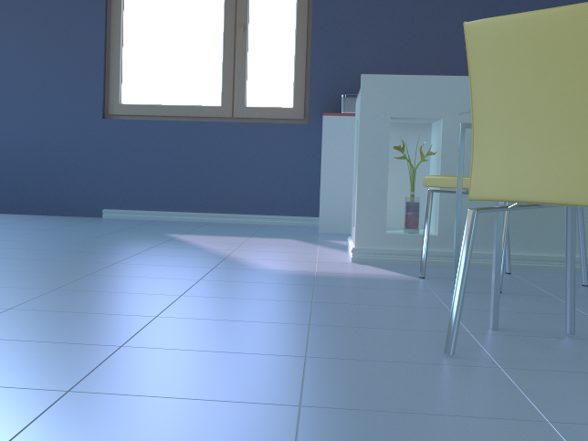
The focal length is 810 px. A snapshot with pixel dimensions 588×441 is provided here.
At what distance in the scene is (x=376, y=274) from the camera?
3.10m

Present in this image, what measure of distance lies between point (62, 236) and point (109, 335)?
2.49m

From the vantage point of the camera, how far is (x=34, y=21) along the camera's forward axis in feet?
18.7

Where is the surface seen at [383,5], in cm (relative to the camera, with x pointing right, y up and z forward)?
(61, 148, 559)

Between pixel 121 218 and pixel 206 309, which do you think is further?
pixel 121 218

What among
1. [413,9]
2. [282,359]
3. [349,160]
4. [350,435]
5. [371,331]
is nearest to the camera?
[350,435]

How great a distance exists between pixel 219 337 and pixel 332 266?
1.52m

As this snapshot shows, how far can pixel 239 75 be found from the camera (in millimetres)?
5700

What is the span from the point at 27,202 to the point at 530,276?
151 inches

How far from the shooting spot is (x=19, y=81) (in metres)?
5.72

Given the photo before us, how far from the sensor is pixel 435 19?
5582mm

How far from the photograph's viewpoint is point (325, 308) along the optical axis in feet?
7.50

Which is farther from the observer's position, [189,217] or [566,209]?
[189,217]

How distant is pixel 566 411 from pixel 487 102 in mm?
639

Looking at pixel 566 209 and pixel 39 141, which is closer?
pixel 566 209

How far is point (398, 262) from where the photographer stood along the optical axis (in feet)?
11.4

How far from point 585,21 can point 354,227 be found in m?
2.16

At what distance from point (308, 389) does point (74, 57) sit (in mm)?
4789

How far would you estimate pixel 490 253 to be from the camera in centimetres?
347

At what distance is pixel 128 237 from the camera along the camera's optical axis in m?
4.24

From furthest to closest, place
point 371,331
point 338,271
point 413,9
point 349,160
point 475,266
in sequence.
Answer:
1. point 413,9
2. point 349,160
3. point 475,266
4. point 338,271
5. point 371,331

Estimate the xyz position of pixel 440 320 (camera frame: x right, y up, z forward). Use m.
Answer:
(0.38, -0.26, 2.17)

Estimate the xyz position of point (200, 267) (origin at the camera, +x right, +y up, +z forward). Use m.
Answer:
(-0.36, -0.18, 3.11)
